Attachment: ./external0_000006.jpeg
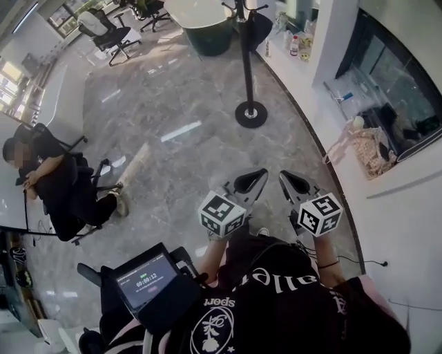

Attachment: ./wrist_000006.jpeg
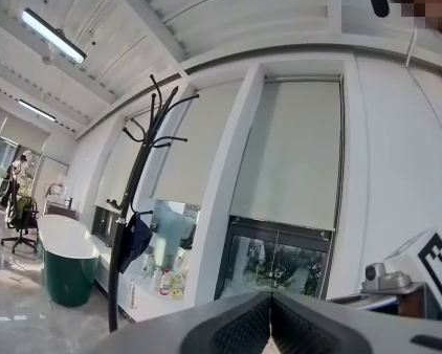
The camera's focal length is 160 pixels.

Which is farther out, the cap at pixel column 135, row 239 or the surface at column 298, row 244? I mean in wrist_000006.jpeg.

surface at column 298, row 244

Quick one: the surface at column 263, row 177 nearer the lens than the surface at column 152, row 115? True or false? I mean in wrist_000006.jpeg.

False.

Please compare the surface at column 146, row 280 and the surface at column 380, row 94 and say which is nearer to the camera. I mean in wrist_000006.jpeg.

surface at column 380, row 94

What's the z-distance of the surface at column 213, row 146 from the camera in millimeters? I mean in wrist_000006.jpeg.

1455

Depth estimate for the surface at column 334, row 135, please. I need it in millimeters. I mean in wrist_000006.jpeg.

998

